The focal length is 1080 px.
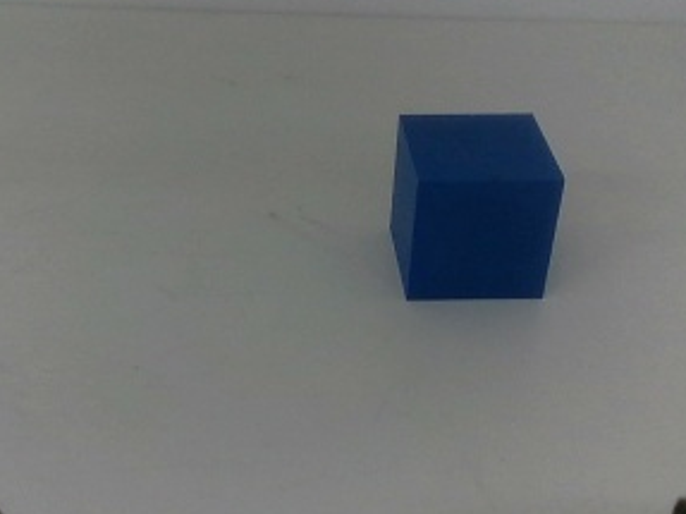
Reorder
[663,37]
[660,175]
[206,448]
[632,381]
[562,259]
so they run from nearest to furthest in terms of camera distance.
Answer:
[206,448]
[632,381]
[562,259]
[660,175]
[663,37]

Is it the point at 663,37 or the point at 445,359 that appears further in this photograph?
the point at 663,37

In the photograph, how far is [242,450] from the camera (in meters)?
0.331

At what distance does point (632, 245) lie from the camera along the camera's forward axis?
17.38 inches

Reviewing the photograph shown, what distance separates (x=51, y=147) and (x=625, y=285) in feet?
0.835

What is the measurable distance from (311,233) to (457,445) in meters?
0.128

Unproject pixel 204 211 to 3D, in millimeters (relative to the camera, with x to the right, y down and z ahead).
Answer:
(-57, -19, 445)

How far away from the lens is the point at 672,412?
358mm

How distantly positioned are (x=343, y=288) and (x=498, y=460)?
0.099 m

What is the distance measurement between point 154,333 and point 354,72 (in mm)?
238

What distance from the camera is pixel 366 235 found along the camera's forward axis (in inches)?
17.18

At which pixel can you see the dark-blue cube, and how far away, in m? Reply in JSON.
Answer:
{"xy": [476, 204], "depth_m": 0.380}

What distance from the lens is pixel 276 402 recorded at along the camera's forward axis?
350 millimetres

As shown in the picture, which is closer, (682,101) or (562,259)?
(562,259)

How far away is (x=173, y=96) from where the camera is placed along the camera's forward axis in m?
0.532

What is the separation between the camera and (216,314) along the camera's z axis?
388mm

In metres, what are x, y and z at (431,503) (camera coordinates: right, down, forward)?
(0.026, 0.072, 0.317)

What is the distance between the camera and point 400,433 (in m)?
0.341
